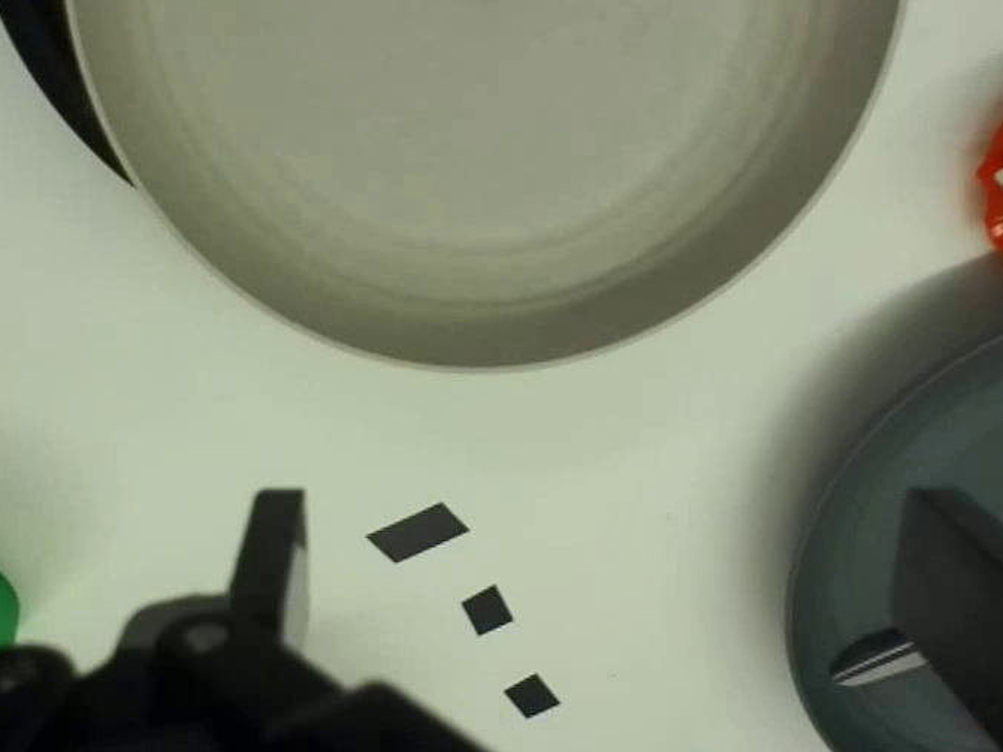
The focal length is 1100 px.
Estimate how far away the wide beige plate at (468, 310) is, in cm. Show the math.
True size ≈ 24.1 cm
Opposite edges: (94, 106), (867, 106)
Apparent size = 867 - 94 = 773 px
Distance = focal length * true size / apparent size = 1100 * 24.1 / 773 = 34.3 cm
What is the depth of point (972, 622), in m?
0.138
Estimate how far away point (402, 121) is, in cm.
37.7
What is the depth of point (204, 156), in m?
0.371
